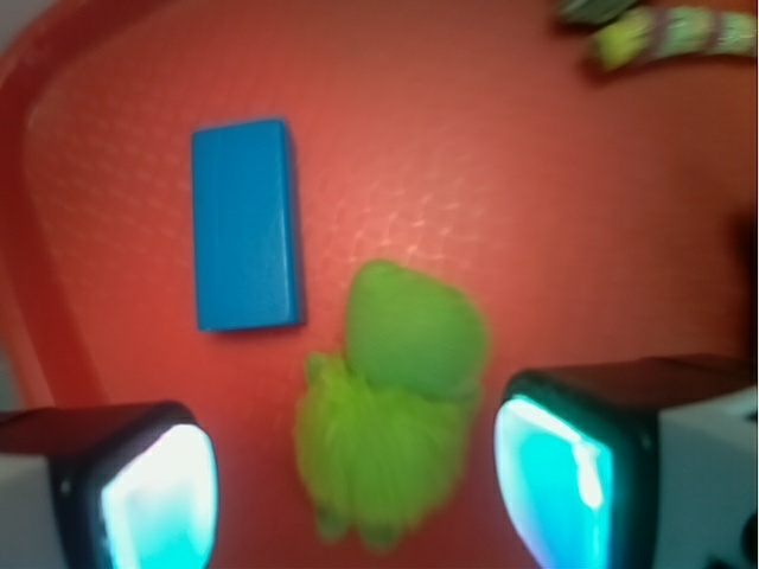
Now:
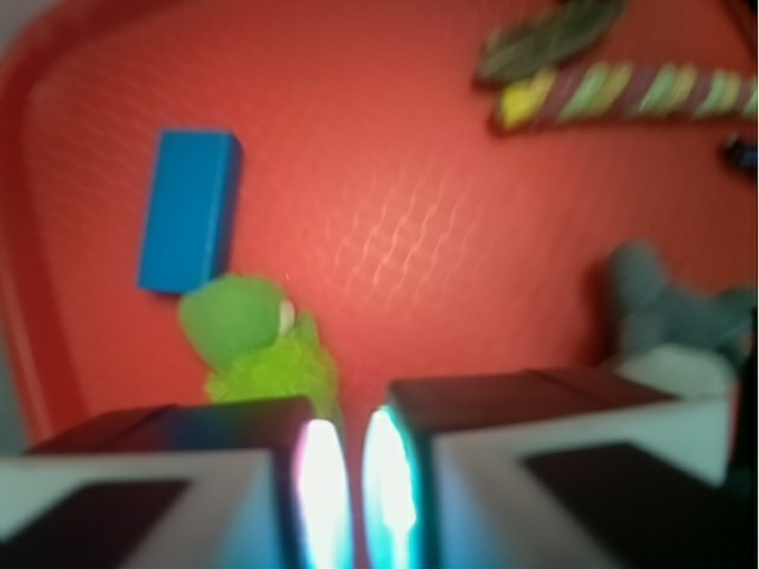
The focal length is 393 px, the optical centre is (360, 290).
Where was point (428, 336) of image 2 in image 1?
[567, 330]
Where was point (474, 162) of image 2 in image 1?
[577, 115]
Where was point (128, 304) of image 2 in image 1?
[183, 351]
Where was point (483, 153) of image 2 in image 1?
[584, 103]
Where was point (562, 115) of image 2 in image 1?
[663, 50]
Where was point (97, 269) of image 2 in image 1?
[137, 315]
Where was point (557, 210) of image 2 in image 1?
[681, 157]
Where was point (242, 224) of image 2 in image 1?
[311, 230]
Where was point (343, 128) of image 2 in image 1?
[413, 97]
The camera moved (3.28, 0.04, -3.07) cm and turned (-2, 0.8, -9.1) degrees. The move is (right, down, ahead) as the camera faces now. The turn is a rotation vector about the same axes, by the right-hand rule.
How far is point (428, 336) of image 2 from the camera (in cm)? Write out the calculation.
Match in image 1: (567, 330)
Lens distortion: small
With the camera's turn undone = (567, 330) rotated by (2, -0.8, 9.1) degrees = (551, 347)
Shift in x = 551 - 428 = 123 px
Pixels from centre = 551 - 360 = 191 px
Depth = (focal length × move right - pixels from centre × move ahead) / shift = (393 × 3.28 - 191 × (-3.07)) / 123 = (1289.04 - (-586.37)) / 123 = 1875.41 / 123 = 15.2 cm
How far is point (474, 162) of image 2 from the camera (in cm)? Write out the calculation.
Match in image 1: (577, 115)
Lens distortion: too large to triangulate
Estimated depth ≈ 15.4 cm
